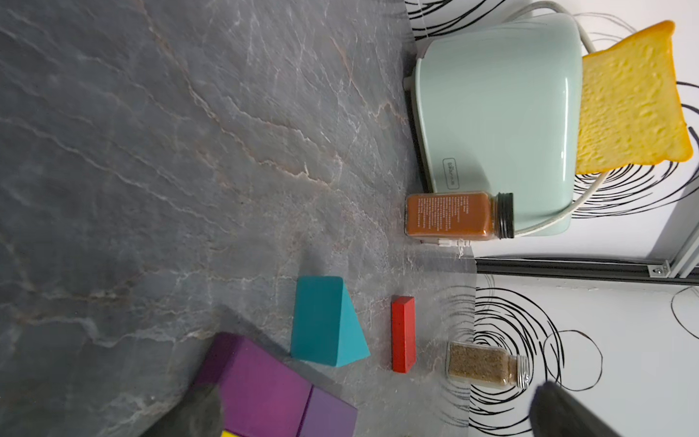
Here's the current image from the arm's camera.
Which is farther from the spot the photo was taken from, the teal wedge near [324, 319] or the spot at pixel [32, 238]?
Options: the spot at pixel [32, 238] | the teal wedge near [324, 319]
the teal wedge near [324, 319]

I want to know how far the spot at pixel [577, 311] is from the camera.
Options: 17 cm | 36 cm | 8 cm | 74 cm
74 cm

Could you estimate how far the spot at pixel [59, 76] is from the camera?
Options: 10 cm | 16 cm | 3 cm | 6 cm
10 cm

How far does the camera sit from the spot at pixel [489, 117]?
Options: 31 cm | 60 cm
31 cm

